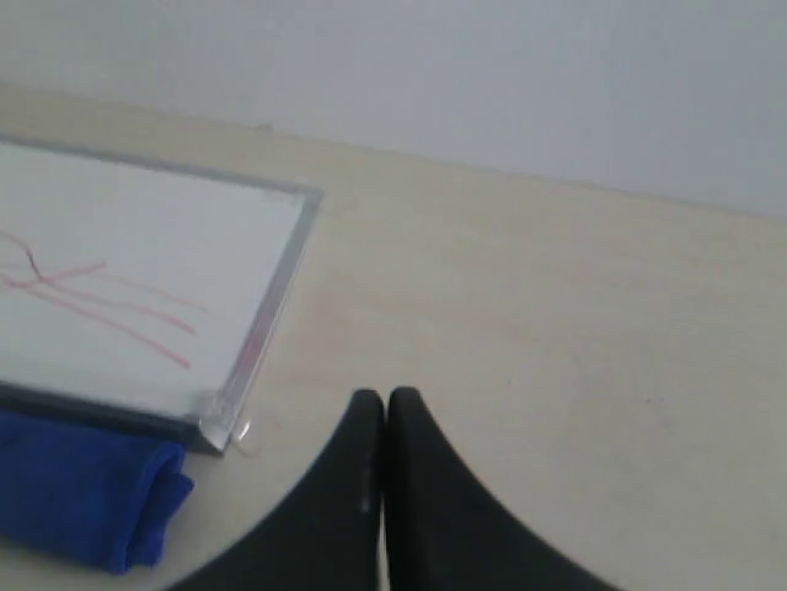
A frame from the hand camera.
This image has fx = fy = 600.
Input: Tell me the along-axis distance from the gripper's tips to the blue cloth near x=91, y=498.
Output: Still 17.1 centimeters.
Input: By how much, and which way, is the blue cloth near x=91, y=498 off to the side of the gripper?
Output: 16.2 centimeters left to line up with the blue cloth near x=91, y=498.
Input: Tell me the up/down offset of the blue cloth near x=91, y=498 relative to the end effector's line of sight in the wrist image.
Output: Move 16.1 centimeters down.
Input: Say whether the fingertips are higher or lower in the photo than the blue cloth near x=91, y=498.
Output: The fingertips are higher in the photo.
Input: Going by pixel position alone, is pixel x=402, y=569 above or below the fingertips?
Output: Pixel x=402, y=569 appears below the fingertips in the photo.
